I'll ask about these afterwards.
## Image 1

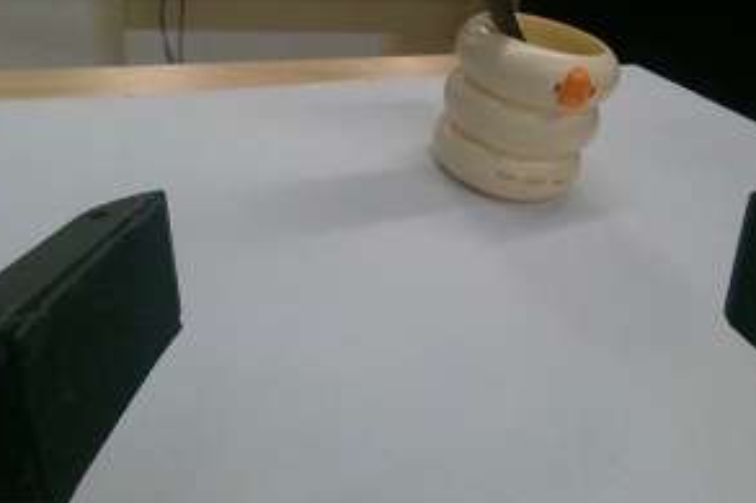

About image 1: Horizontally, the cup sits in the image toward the right.
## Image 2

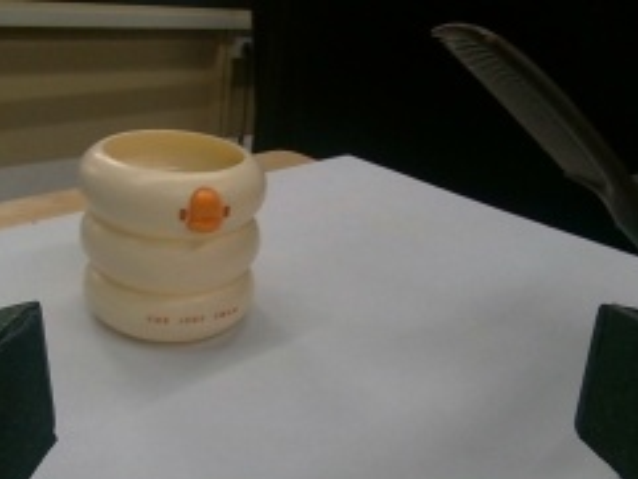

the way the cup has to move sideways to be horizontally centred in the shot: right.
